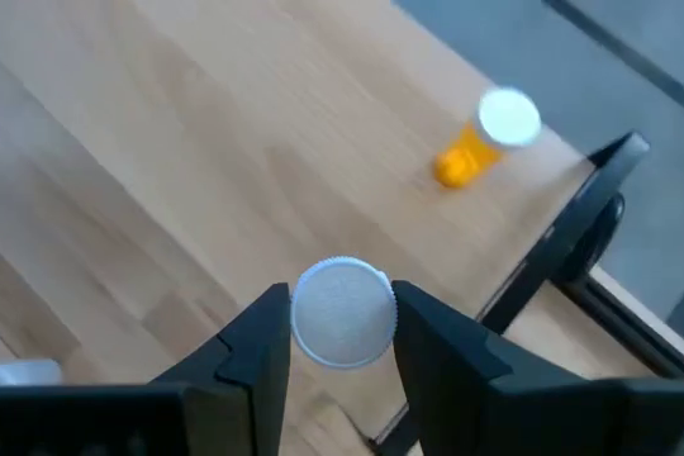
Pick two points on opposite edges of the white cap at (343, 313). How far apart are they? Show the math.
Actual span ≈ 2.6 cm
Endpoints: (343, 257), (343, 367)
Span in pixels = 367 - 257 = 110 px
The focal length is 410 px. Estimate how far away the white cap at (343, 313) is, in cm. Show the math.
Depth = focal length * actual span / span in pixels = 410 * 2.6 / 110 = 9.7 cm
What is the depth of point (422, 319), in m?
0.08
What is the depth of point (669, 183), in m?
1.35
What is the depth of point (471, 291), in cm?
21.4
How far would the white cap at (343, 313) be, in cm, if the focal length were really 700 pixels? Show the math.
Depth = focal length * actual span / span in pixels = 700 * 2.6 / 110 = 16.5 cm
